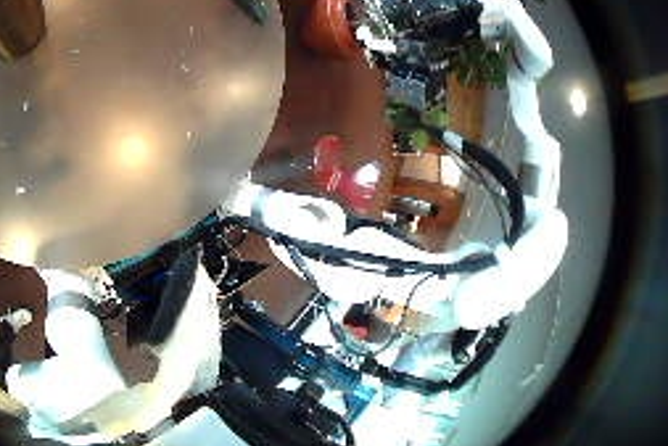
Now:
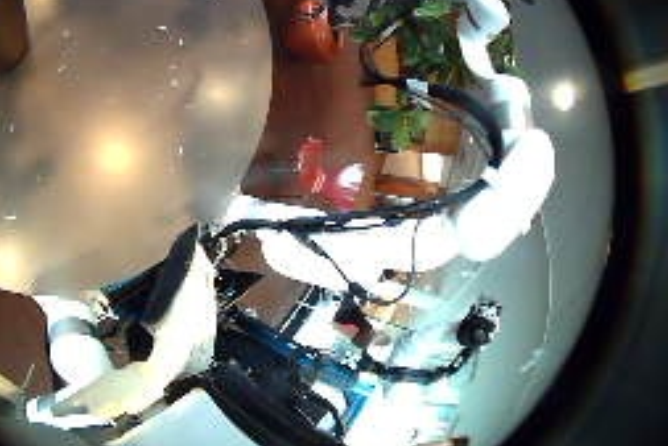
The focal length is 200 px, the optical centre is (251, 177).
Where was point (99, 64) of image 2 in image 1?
[111, 55]
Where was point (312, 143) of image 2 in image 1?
[328, 141]
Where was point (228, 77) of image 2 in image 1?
[239, 70]
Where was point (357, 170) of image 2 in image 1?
[374, 168]
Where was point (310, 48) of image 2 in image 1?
[329, 46]
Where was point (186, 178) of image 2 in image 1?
[193, 166]
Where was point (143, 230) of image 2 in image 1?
[150, 216]
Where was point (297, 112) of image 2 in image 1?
[313, 109]
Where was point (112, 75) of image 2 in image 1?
[124, 65]
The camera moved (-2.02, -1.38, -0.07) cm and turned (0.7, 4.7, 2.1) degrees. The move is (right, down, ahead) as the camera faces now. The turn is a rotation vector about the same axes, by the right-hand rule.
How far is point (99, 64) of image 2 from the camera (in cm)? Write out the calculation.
Same point in image 1: (111, 55)
Lens distortion: too large to triangulate
Depth ≈ 23.8 cm
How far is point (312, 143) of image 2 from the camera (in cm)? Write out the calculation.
Same point in image 1: (328, 141)
Lens distortion: small
Without the rotation = (328, 141) rotated by (-0.7, -4.7, -2.1) degrees = (308, 142)
Shift in x = 308 − 312 = -4 px, too small to triangulate
Depth ≈ 156.7 cm
